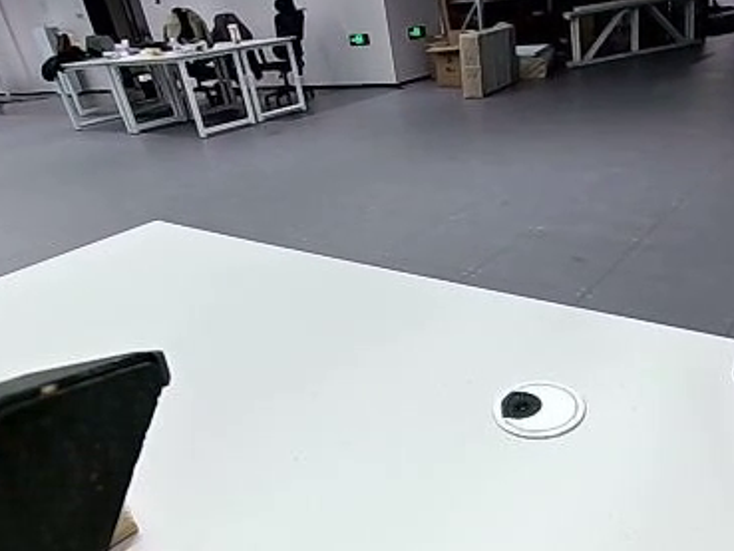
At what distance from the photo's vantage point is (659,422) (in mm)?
330

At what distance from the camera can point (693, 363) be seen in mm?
371

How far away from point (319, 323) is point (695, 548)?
1.152 ft

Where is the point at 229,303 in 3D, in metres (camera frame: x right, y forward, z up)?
(-0.133, 0.611, -0.029)

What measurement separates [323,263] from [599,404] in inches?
14.71

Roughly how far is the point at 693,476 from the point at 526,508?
0.09m

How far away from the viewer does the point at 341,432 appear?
0.39 meters

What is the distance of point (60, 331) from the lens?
0.63 meters

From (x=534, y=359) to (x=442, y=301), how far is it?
0.416 feet

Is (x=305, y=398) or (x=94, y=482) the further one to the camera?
(x=305, y=398)

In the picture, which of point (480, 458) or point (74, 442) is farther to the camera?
point (480, 458)

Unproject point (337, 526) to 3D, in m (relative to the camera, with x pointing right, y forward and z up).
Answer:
(-0.016, 0.314, -0.134)

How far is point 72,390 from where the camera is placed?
78 millimetres

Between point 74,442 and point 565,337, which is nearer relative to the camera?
point 74,442

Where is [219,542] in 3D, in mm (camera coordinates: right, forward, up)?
(-79, 322, -143)

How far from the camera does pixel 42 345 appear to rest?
0.61 meters

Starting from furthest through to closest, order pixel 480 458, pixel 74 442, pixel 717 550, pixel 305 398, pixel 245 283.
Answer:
1. pixel 245 283
2. pixel 305 398
3. pixel 480 458
4. pixel 717 550
5. pixel 74 442

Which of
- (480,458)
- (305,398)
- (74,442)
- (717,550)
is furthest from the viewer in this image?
(305,398)

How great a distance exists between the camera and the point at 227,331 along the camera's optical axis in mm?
555

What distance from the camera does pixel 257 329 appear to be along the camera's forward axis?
0.55 m

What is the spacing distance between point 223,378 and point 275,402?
2.65 inches

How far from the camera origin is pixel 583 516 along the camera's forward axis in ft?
0.93

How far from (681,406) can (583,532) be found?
11.5 centimetres
